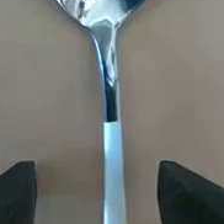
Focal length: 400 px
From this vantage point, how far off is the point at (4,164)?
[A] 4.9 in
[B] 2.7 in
A
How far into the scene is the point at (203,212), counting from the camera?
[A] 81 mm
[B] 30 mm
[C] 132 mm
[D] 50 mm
A
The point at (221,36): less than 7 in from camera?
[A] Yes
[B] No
A
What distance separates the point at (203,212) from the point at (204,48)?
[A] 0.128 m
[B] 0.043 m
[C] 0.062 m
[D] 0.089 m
C
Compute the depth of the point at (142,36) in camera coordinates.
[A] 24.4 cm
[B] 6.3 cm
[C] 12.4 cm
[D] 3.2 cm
C
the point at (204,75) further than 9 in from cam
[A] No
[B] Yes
A
